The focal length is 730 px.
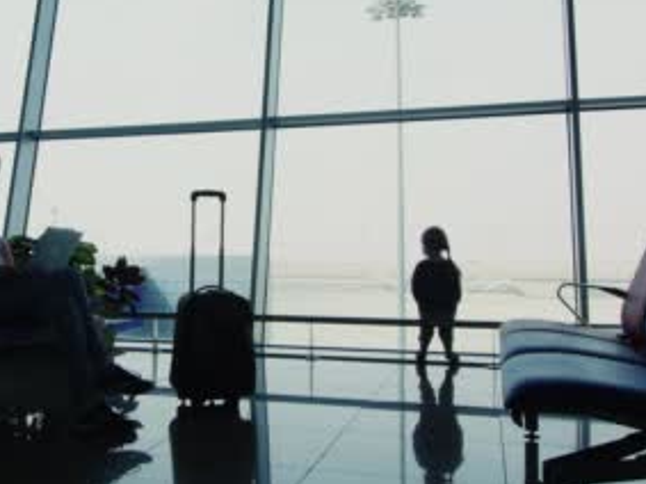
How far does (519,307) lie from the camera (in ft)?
20.1

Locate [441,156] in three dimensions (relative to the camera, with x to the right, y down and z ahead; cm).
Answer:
(78, -58, 509)

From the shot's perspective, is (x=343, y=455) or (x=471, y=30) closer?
(x=343, y=455)

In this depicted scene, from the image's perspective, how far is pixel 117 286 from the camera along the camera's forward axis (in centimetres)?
368

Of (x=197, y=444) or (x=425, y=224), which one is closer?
(x=197, y=444)

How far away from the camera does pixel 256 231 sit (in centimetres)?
494

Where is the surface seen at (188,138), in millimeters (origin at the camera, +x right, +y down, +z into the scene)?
(-960, -737, 5106)

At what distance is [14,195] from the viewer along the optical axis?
504cm

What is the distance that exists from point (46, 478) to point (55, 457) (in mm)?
254

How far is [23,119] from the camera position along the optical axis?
5.12 metres

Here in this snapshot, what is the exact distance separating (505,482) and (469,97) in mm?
3202

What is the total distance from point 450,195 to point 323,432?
2602mm

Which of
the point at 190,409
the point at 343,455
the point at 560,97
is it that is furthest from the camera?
the point at 560,97

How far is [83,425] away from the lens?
8.61 ft

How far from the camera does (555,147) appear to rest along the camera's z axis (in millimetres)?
4865

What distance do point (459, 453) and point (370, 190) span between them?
2767 mm

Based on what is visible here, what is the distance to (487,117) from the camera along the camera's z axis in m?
4.93

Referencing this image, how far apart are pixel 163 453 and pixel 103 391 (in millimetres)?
427

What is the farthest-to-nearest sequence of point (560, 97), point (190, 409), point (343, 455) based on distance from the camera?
point (560, 97) → point (190, 409) → point (343, 455)

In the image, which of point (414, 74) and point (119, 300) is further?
point (414, 74)

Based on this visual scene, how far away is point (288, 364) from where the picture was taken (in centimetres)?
497

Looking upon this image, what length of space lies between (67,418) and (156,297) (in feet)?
8.87

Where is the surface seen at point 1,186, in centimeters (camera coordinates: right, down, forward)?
(-235, -41, 508)
